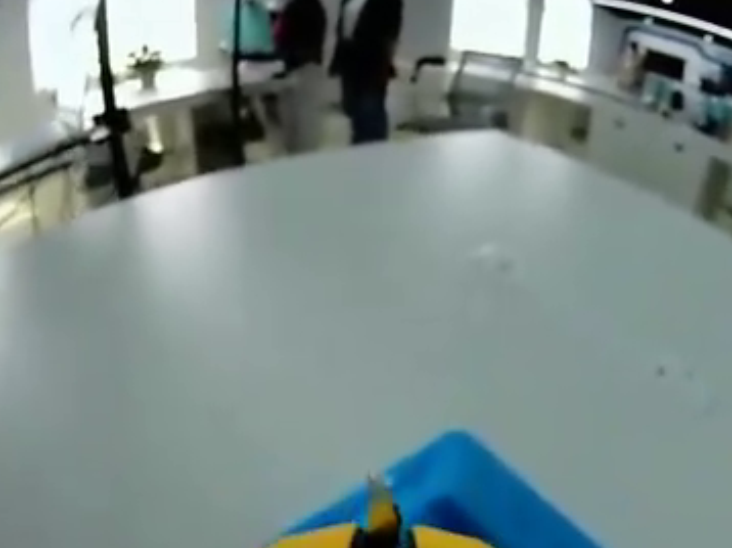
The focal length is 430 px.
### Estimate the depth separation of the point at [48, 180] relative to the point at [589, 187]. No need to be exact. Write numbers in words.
two hundred twenty-seven centimetres

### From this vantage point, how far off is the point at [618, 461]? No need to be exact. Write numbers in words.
twenty-four centimetres

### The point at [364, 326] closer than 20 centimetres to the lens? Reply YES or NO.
NO

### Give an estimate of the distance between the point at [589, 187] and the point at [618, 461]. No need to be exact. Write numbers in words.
sixty-two centimetres

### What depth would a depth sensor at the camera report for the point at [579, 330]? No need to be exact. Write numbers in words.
thirty-six centimetres

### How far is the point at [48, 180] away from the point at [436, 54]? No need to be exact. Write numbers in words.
three hundred sixty centimetres

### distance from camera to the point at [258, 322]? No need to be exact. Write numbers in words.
thirty-six centimetres

